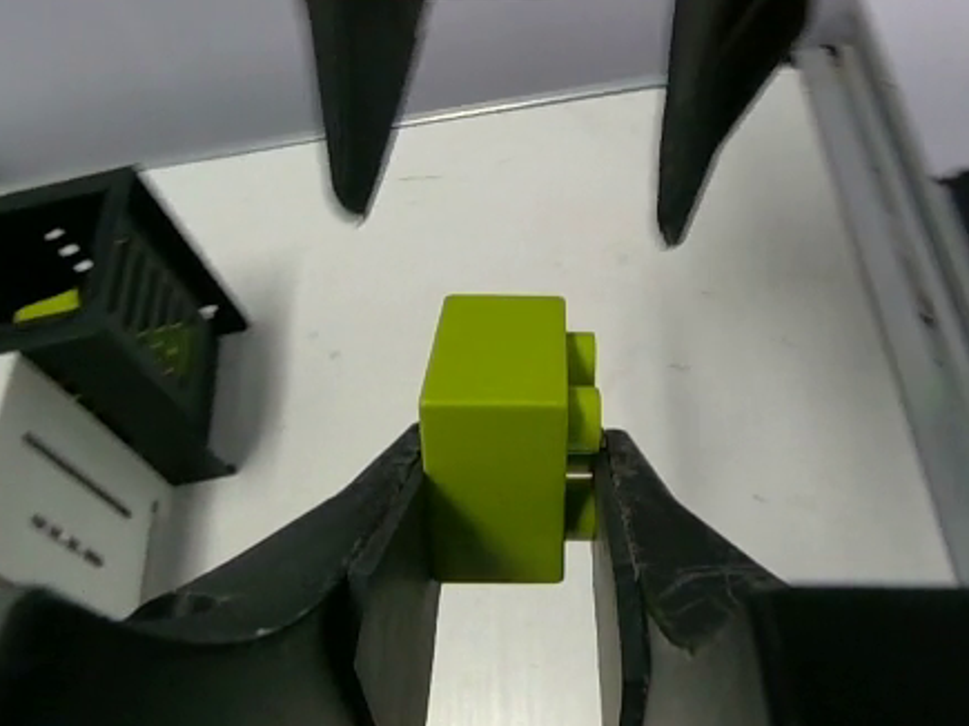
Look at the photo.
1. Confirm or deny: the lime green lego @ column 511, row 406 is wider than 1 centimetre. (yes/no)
yes
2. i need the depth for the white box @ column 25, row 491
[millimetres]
351
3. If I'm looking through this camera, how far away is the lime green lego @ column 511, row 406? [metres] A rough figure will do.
0.11
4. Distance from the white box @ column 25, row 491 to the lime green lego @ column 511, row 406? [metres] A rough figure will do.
0.32
